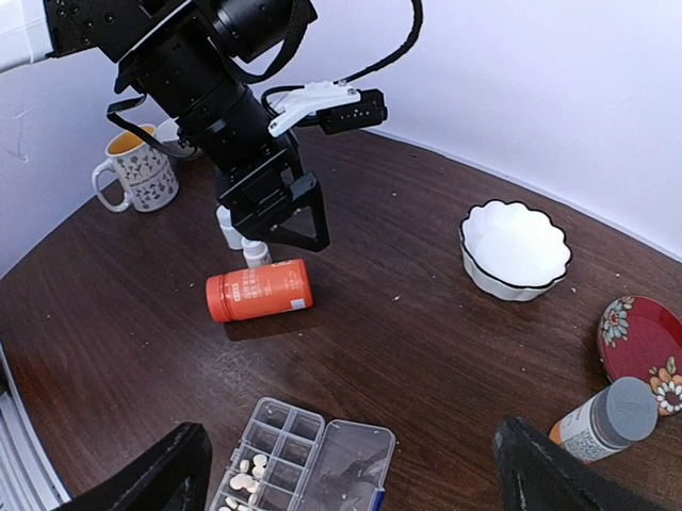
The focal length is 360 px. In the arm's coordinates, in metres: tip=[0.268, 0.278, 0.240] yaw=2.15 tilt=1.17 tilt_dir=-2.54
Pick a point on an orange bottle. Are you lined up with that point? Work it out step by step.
Orange bottle: pixel (275, 287)
Spot straight below the gripper: (366, 498)
Gap right in the picture ≈ -0.086 m
Gap up in the picture ≈ 0.198 m
Picture right, in the arm's axes = (cos(yaw), sin(yaw)) = (cos(2.15), sin(2.15)) = (-0.547, 0.837)
Picture up, in the arm's axes = (-sin(yaw), cos(yaw)) = (-0.837, -0.547)
Move = gap right × picture right + gap up × picture up = -0.086 × (-0.547, 0.837) + 0.198 × (-0.837, -0.547) = (-0.119, -0.180) m
Target = tip + move = (0.268, 0.278) + (-0.119, -0.180) = (0.149, 0.098) m
Length of the move = √((-0.119)² + (-0.180)²) = 0.216 m
Lined up (within 0.02 m)? 0.216 ≥ 0.02, so no
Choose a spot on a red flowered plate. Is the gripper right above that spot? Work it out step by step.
Red flowered plate: pixel (640, 332)
Spot straight below the gripper: (366, 498)
Gap right in the picture ≈ 0.337 m
Gap up in the picture ≈ 0.130 m
Picture right, in the arm's axes = (cos(yaw), sin(yaw)) = (cos(2.15), sin(2.15)) = (-0.547, 0.837)
Picture up, in the arm's axes = (-sin(yaw), cos(yaw)) = (-0.837, -0.547)
Move = gap right × picture right + gap up × picture up = 0.337 × (-0.547, 0.837) + 0.130 × (-0.837, -0.547) = (-0.293, 0.211) m
Target = tip + move = (0.268, 0.278) + (-0.293, 0.211) = (-0.025, 0.489) m
Length of the move = √((-0.293)² + 0.211²) = 0.361 m
Lined up (within 0.02 m)? 0.361 ≥ 0.02, so no
